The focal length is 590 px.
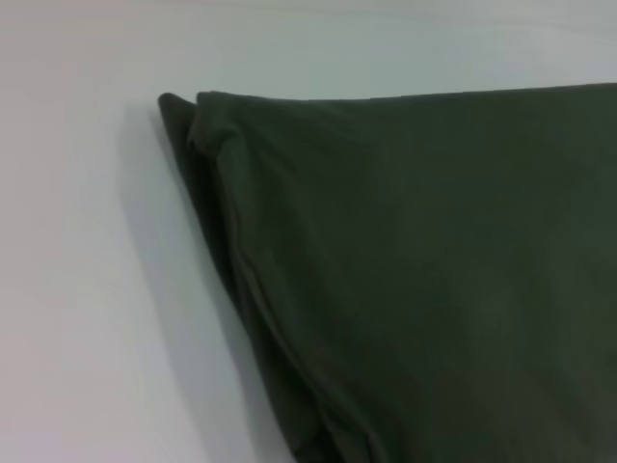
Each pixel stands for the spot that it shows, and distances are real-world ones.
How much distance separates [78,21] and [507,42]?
0.325 meters

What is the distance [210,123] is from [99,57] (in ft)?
0.231

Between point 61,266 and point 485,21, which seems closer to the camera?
point 61,266

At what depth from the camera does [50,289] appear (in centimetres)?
22.2

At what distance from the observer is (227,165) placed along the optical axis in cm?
28.2

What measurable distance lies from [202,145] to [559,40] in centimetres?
36.9

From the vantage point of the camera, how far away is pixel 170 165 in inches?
11.01

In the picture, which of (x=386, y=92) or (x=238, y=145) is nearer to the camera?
(x=238, y=145)

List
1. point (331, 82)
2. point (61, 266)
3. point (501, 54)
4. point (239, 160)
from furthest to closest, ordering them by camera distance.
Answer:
point (501, 54) → point (331, 82) → point (239, 160) → point (61, 266)

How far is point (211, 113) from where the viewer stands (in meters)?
0.300

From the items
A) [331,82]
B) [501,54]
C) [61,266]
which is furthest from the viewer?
[501,54]

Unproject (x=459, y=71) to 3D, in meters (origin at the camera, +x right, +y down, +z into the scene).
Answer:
(0.112, -0.116, 0.421)

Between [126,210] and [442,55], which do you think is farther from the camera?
[442,55]

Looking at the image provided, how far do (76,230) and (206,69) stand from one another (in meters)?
0.134

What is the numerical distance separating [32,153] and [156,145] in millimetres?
55

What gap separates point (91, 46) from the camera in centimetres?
30.9

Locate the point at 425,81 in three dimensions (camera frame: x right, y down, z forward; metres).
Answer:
(0.084, -0.104, 0.398)

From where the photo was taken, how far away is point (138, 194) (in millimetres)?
262

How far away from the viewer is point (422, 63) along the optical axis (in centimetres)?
41.0

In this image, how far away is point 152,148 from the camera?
28.3 centimetres

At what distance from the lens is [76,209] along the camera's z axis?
0.802 feet

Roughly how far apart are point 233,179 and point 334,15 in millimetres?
188

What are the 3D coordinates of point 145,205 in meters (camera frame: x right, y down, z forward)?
(-0.069, -0.013, 0.259)
